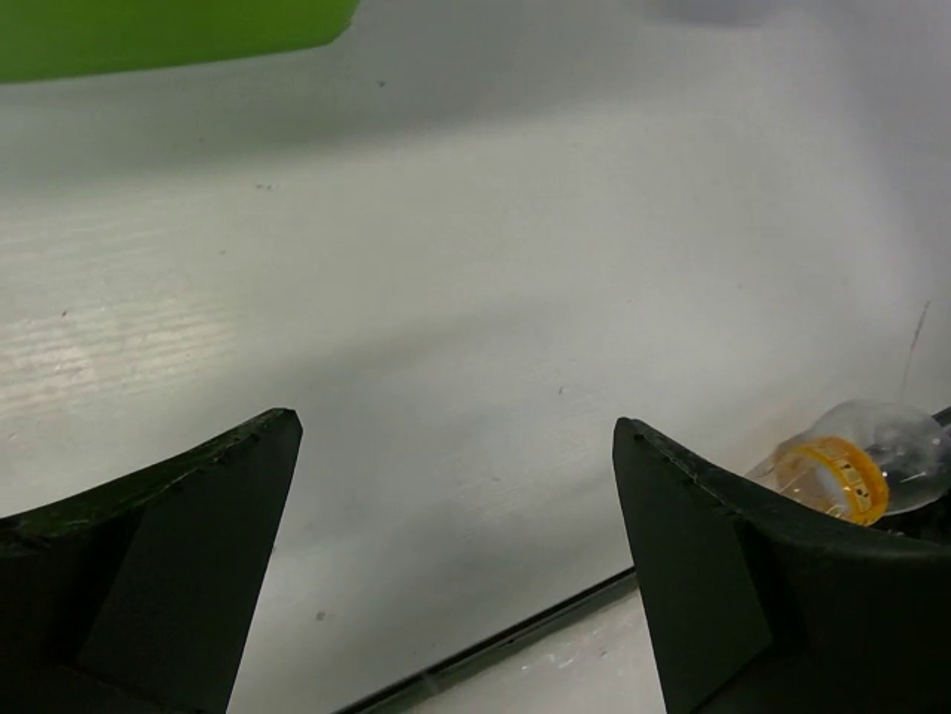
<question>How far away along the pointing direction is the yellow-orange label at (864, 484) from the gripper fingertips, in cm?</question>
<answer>7.5cm</answer>
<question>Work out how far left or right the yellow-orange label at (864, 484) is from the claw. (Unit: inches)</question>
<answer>8.9in right</answer>
